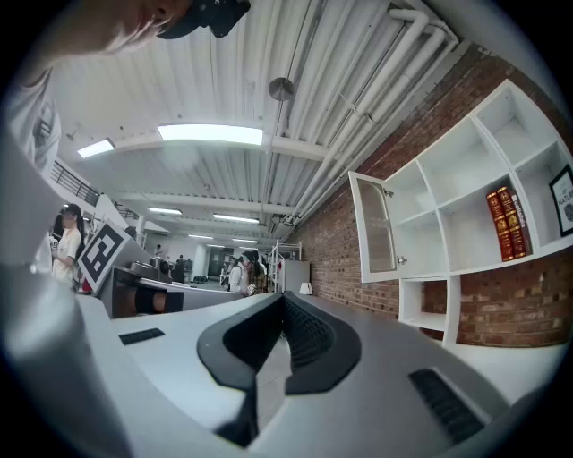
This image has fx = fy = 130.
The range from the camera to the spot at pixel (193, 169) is 2.07 m.
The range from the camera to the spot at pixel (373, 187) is 0.76 m.
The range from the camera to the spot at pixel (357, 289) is 1.34 m.
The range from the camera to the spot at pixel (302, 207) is 2.72 m.
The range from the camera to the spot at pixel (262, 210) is 3.32 m.
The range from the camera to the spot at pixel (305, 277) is 2.55 m.
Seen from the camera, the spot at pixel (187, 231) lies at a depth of 3.76 m.
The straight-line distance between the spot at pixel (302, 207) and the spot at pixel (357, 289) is 1.83 m.
